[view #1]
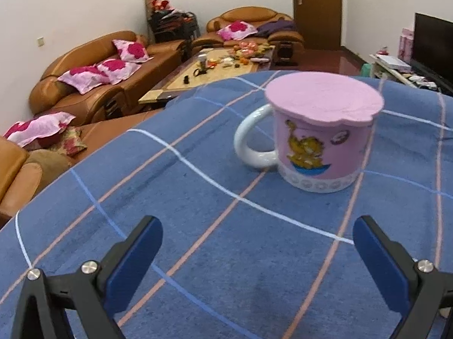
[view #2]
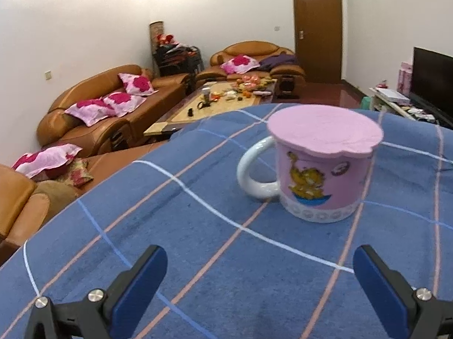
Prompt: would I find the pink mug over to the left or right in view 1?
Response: right

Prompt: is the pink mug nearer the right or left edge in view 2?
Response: right

